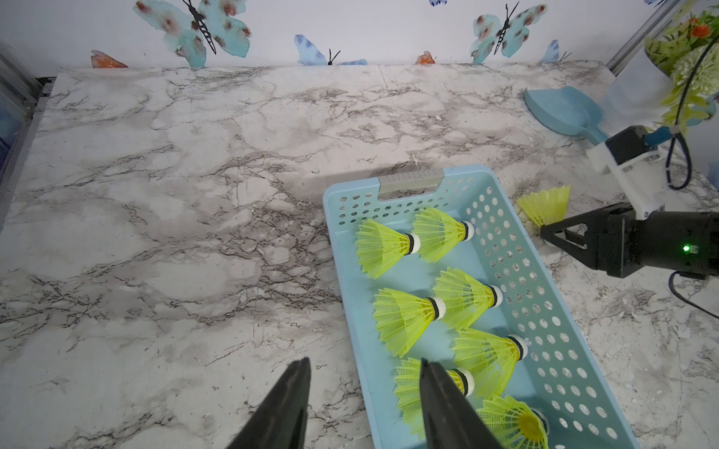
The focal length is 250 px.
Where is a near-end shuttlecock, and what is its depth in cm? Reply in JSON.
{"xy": [383, 245], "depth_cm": 29.2}
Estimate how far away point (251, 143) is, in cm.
37.5
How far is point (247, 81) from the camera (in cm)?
42.8
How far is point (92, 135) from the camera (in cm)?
34.4
